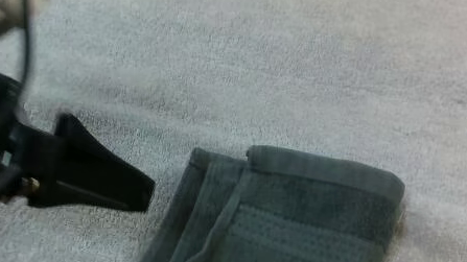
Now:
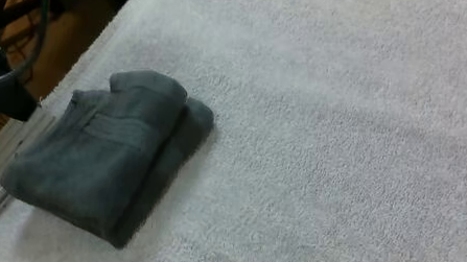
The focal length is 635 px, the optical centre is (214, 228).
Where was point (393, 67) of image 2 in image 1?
[128, 72]
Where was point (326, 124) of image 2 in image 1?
hidden
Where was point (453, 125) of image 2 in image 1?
[186, 125]
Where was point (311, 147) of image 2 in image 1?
hidden
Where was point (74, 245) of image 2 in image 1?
out of view
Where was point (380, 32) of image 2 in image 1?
[113, 40]
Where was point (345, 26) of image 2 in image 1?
[79, 33]
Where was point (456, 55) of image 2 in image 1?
[182, 61]
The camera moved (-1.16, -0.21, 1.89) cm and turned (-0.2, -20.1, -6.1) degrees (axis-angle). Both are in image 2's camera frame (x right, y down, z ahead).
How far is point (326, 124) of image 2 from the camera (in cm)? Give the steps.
In image 1: hidden, so can't triangulate
Depth ≈ 52.5 cm
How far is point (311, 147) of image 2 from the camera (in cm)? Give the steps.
In image 1: hidden, so can't triangulate
Depth ≈ 52.0 cm
